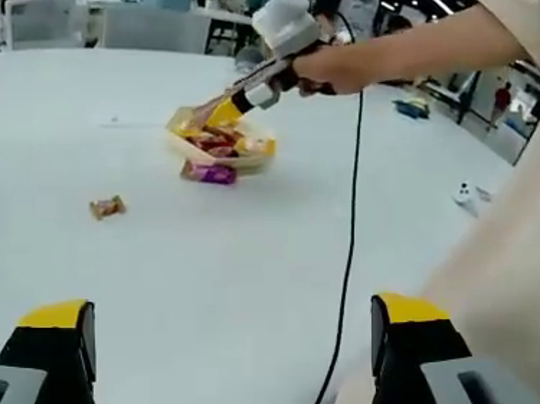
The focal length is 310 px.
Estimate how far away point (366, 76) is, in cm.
33.2
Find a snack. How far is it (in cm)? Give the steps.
Location: (216, 174)
Opposite edges: (182, 170), (237, 176)
Size in pixels = sqrt((237 - 182)**2 + (176 - 170)**2) = 55 px
Actual size ~ 8.5 cm
Depth = focal length * actual size / size in pixels = 310 * 8.5 / 55 = 47.9 cm
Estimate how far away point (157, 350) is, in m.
0.231
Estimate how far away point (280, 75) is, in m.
0.353
